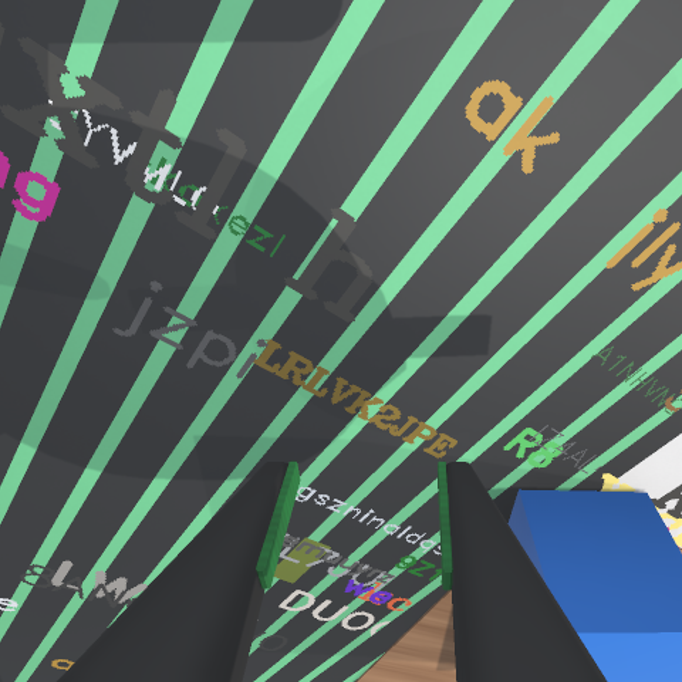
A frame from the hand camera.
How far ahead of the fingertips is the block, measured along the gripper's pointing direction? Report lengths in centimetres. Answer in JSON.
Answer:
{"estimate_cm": 0.9}
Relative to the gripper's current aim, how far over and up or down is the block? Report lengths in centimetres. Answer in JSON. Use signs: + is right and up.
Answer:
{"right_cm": 6.2, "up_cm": -4.9}
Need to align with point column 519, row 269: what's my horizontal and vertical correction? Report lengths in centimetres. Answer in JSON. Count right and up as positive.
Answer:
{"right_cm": 3.2, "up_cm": 2.7}
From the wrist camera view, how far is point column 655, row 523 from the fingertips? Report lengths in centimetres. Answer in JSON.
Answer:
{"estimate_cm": 9.8}
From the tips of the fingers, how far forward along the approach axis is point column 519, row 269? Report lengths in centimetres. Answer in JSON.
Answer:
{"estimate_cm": 3.4}
